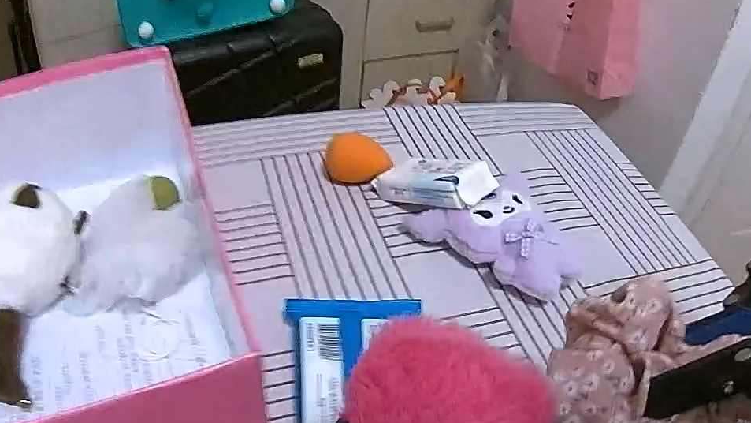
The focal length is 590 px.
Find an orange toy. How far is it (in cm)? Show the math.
Location: (352, 155)
Edge pixels: (323, 159), (392, 159)
Span in pixels = 392 - 323 = 69 px
True span: about 5.3 cm
Distance = focal length * true span / span in pixels = 590 * 5.3 / 69 = 45.3 cm
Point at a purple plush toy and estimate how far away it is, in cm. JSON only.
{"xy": [504, 241], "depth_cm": 39.0}
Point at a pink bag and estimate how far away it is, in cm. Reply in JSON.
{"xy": [579, 13], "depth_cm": 96.6}
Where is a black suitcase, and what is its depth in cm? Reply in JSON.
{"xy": [255, 65], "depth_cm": 88.7}
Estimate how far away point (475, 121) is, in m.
0.54
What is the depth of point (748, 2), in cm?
72.5
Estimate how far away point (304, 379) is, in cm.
30.5
